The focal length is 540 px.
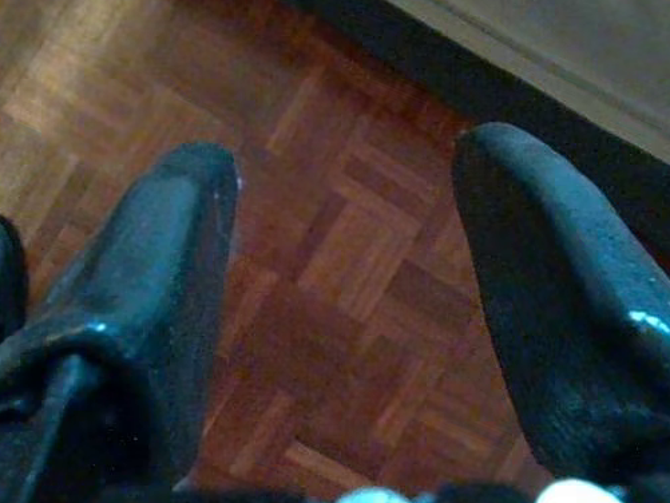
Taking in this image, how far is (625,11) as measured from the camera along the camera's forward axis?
36.1 centimetres

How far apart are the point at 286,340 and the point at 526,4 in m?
0.48

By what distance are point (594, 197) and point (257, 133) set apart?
0.63 m

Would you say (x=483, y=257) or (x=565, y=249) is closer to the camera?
(x=565, y=249)

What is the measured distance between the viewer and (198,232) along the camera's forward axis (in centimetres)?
6.7

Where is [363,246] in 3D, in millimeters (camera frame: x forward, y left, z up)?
(704, -35, 6)

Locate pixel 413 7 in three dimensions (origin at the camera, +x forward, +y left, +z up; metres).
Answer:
(0.554, -0.082, 0.257)

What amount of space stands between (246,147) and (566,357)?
0.64 meters

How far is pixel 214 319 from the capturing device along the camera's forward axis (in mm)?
79

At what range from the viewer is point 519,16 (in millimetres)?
420

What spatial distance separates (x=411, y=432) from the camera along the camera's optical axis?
0.74 meters

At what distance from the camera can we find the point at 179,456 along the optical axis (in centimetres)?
6.9

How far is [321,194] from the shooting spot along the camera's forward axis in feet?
2.27

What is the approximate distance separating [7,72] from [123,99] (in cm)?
13.4

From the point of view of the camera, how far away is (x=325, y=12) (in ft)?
2.12

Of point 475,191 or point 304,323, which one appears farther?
point 304,323

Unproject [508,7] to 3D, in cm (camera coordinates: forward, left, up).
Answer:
(41.5, -13.7, 19.3)

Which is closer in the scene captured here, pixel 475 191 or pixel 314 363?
pixel 475 191

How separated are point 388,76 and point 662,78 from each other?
0.33 m

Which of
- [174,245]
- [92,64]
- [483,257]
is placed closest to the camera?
[174,245]

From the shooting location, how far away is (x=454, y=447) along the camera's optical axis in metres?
0.75

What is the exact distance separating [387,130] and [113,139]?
1.110 feet

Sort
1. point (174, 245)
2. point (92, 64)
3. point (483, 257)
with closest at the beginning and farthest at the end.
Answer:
point (174, 245) < point (483, 257) < point (92, 64)
